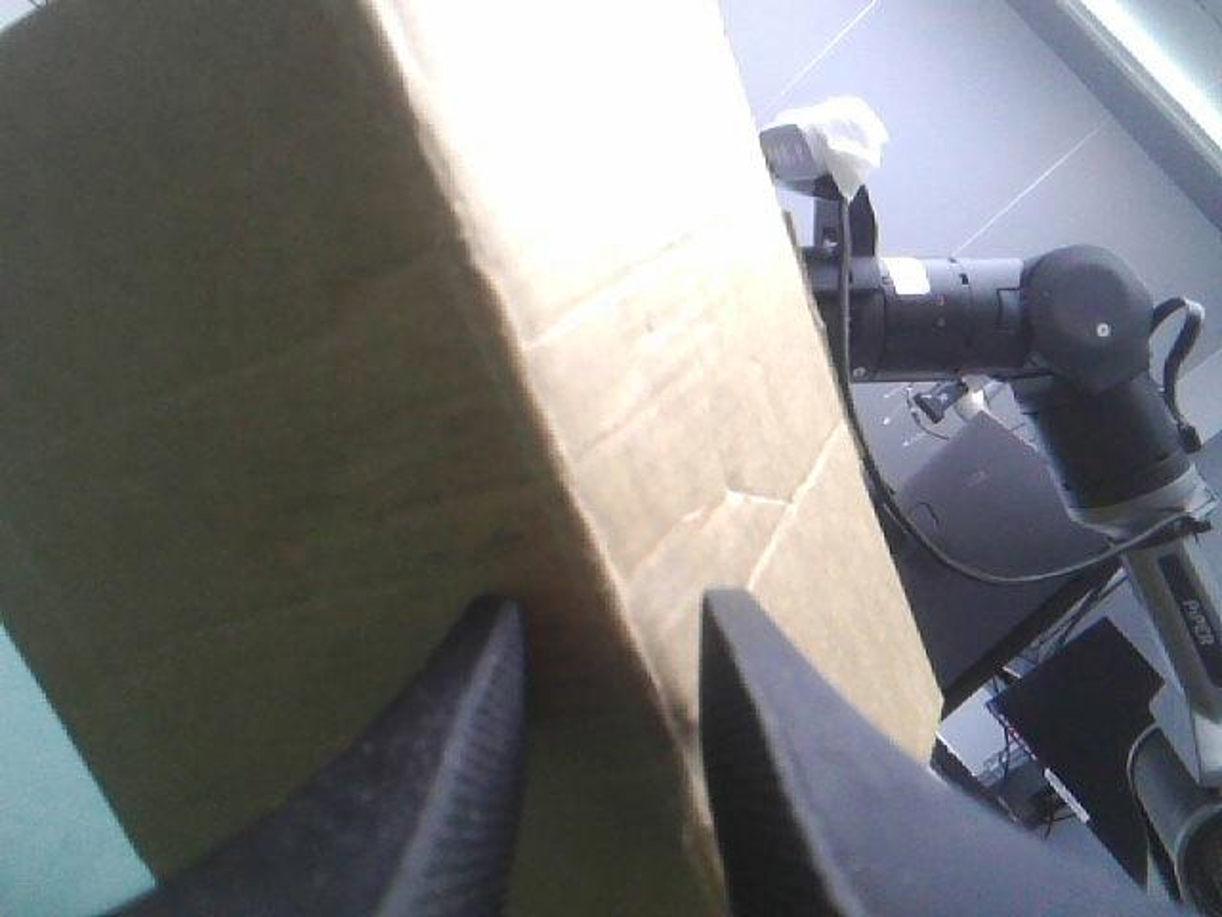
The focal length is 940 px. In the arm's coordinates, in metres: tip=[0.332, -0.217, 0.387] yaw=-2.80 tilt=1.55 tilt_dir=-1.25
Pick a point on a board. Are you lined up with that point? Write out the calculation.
Board: at (289, 383)
Going straight down, the gripper lands at: (616, 658)
Gap right in the image ≈ -0.052 m
Gap up in the image ≈ 0.006 m
Image right, in the arm's axes = (cos(yaw), sin(yaw)) = (cos(-2.80), sin(-2.80)) = (-0.942, -0.335)
Image up, in the arm's axes = (-sin(yaw), cos(yaw)) = (0.335, -0.942)
Move = gap right × image right + gap up × image up = -0.052 × (-0.942, -0.335) + 0.006 × (0.335, -0.942) = (0.051, 0.012) m
Goal = tip + move = (0.332, -0.217) + (0.051, 0.012) = (0.383, -0.205) m
Distance to move = √(0.051² + 0.012²) = 0.052 m
Lined up (within 0.02 m)? 0.052 ≥ 0.02, so no
